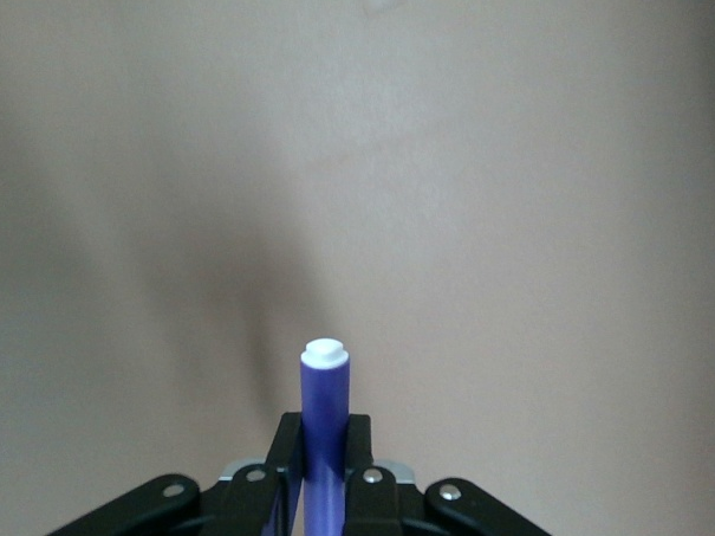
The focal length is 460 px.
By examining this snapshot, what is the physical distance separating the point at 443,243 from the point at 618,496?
27.6 centimetres

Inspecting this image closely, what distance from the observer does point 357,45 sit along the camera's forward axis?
31.0 centimetres

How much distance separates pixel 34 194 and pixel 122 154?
6.6 centimetres

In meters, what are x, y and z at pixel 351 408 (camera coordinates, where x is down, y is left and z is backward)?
(0.110, 0.005, -0.358)

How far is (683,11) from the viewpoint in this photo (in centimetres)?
32.5

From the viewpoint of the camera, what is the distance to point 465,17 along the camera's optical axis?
0.313 meters

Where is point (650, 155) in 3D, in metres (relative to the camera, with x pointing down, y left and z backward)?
(-0.084, -0.219, -0.342)

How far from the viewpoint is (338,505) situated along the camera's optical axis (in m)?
0.152

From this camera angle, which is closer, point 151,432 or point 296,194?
point 296,194

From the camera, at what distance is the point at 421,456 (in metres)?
0.371

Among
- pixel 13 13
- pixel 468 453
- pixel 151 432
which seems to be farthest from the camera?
pixel 468 453

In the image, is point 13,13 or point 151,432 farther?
point 151,432

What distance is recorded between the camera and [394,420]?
36.3 centimetres

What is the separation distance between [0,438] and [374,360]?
0.936 feet

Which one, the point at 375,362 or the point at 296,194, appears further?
the point at 375,362

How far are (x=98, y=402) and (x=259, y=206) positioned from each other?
0.628 ft

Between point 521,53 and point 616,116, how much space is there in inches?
3.35

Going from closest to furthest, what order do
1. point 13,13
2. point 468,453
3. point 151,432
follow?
1. point 13,13
2. point 151,432
3. point 468,453

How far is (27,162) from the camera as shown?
0.997ft

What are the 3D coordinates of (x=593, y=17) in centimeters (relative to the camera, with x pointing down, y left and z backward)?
(-17.6, -16.6, -32.0)

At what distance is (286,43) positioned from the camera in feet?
1.002

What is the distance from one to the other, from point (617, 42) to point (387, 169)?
0.187 metres

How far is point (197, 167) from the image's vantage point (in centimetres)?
31.5
